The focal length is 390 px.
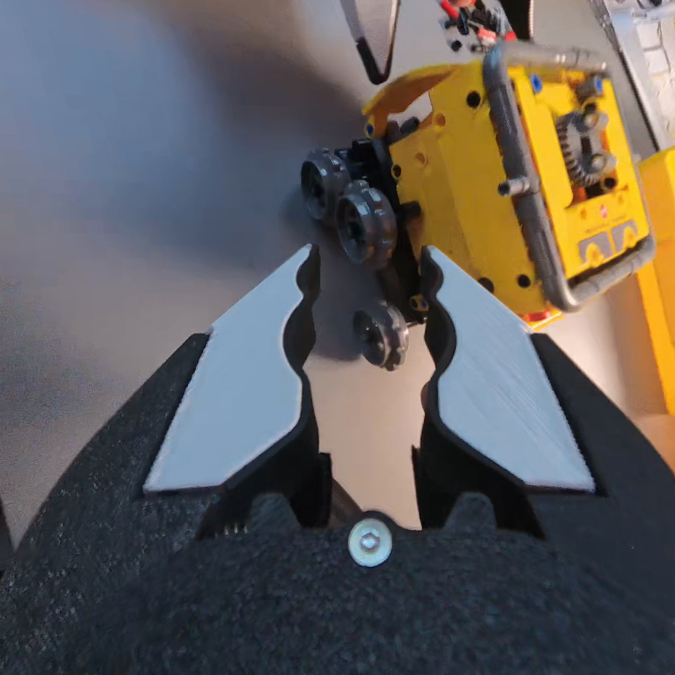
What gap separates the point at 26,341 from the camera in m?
0.174

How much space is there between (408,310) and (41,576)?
0.497 feet

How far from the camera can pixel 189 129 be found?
198 millimetres

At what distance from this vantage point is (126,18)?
192 millimetres

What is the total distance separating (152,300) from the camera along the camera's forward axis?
18.9 centimetres

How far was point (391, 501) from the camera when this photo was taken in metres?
0.217

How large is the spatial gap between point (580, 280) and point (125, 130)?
0.214 metres

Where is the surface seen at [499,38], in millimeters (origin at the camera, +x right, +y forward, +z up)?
(130, 272, 239)

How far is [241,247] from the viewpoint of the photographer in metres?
0.202

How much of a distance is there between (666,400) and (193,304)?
0.344m

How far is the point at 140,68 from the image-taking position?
0.192 meters

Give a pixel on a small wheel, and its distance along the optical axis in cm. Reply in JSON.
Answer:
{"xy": [380, 335], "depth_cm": 17.7}

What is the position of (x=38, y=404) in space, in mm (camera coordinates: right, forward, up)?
(-117, 174, -24)

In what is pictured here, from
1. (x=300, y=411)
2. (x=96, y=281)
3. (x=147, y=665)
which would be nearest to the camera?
(x=147, y=665)

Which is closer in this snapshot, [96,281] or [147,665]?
[147,665]

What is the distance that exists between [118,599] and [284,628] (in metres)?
0.020

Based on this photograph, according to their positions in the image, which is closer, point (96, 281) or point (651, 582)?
point (651, 582)

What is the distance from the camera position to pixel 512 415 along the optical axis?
0.073 m
